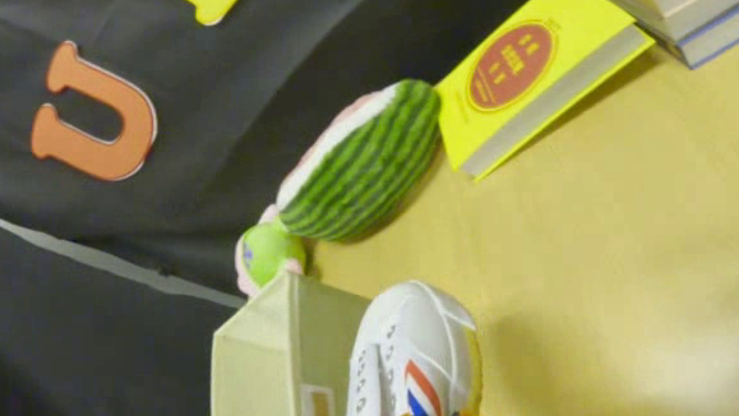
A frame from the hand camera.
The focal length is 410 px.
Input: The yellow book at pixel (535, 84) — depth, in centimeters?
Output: 39.1 cm.
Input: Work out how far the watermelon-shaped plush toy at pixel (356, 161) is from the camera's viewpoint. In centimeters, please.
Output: 49.5 cm.
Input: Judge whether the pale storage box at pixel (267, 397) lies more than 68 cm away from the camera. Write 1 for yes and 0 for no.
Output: 0
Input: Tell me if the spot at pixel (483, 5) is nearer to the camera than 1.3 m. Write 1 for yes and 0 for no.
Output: 1
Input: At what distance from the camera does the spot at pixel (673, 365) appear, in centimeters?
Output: 21.5 cm.
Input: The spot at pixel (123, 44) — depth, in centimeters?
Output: 58.7 cm.
